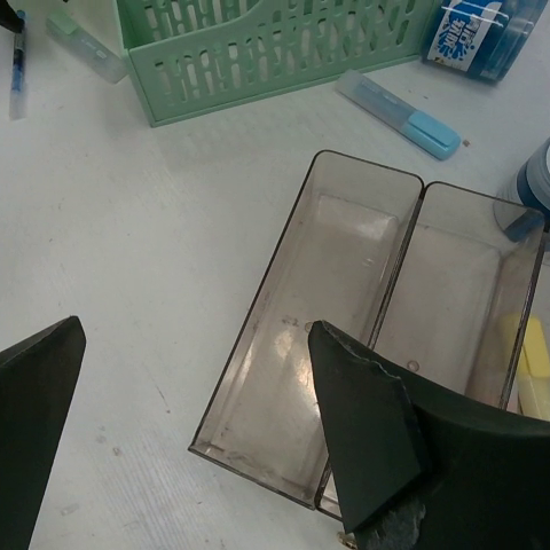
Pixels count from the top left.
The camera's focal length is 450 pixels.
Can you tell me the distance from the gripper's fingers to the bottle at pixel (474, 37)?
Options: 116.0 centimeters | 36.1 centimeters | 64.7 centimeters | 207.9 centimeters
36.1 centimeters
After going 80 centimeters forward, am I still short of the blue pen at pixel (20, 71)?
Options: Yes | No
No
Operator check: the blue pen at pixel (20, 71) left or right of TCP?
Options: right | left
left
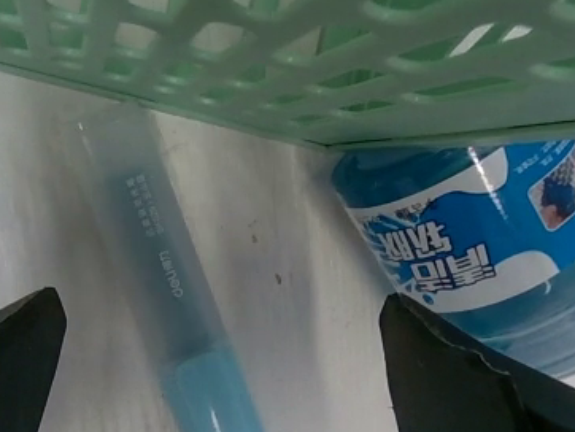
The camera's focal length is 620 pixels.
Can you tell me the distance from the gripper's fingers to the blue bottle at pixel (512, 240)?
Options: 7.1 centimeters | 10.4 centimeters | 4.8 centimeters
7.1 centimeters
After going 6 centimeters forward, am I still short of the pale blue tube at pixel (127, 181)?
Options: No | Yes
No
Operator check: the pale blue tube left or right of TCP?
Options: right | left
left
